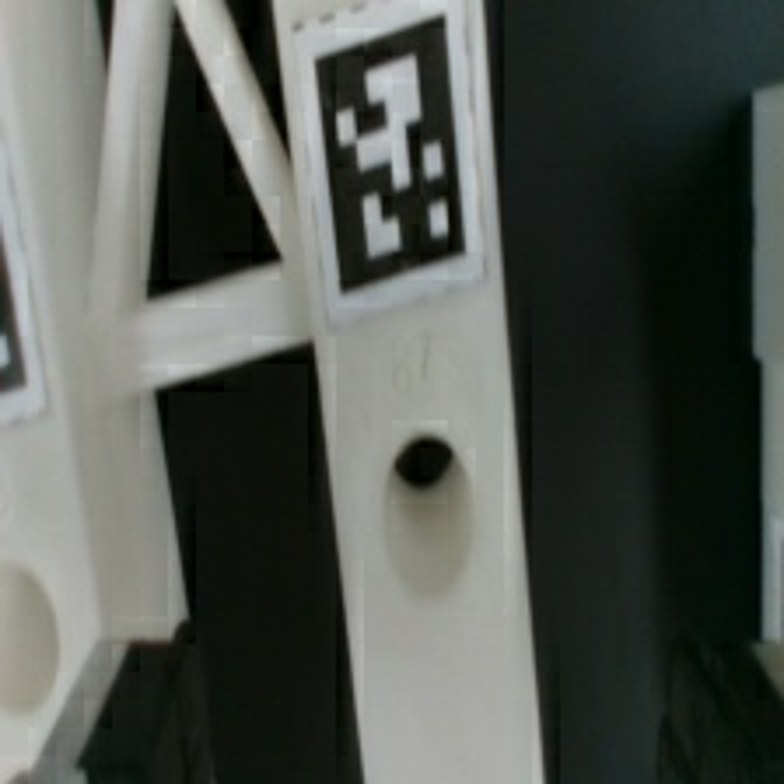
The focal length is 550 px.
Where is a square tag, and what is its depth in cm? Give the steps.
Location: (386, 103)
Edge pixels: (308, 164), (472, 155)
Apparent size = √((472 − 308)² + (164 − 155)²) = 164 px
True size ≈ 2.5 cm
Distance = focal length × true size / apparent size = 550 × 2.5 / 164 = 8.4 cm
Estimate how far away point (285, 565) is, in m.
0.12
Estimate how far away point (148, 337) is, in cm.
9.8
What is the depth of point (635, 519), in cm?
12.2
